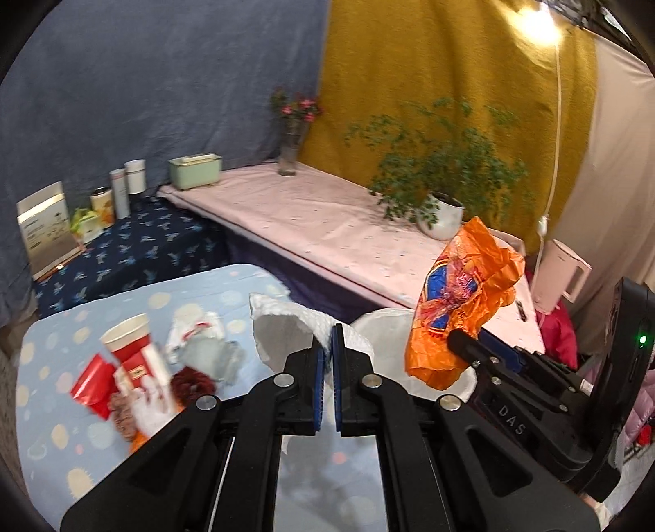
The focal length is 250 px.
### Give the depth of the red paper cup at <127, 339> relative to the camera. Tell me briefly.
About 26.6 cm from the camera.

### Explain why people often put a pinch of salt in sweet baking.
A little salt balances the sweetness and brings out the other flavours.

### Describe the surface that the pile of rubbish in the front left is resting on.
It rests on a table with a light blue cloth patterned with pale dots.

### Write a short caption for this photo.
Robot grippers working over a cluttered table

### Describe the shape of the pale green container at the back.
It is a rectangular box with rounded corners.

